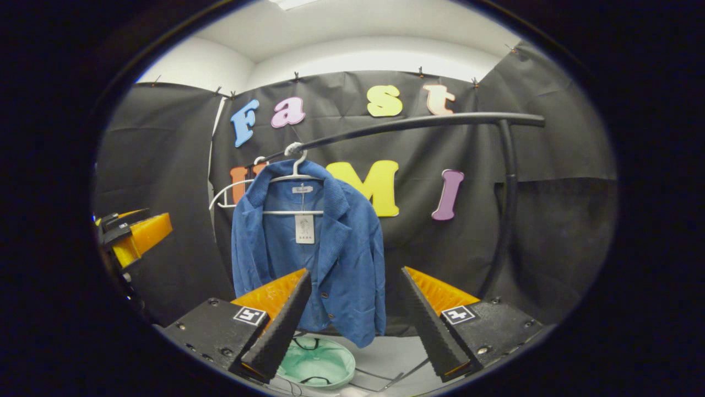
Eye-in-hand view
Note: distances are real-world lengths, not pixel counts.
<question>What's the straight distance from the point at (438, 204) over to the point at (409, 100)? No need to be exact.</question>
<answer>27 inches</answer>
<question>Now determine: the point at (410, 235) or the point at (321, 210), which is farther from the camera?</question>
<answer>The point at (410, 235)</answer>
<question>Compute the depth of the point at (227, 193) in camera coordinates. No need to be exact.</question>
<answer>38 inches</answer>
<question>is the point at (280, 293) closer than 3 inches to the camera</question>
<answer>No</answer>
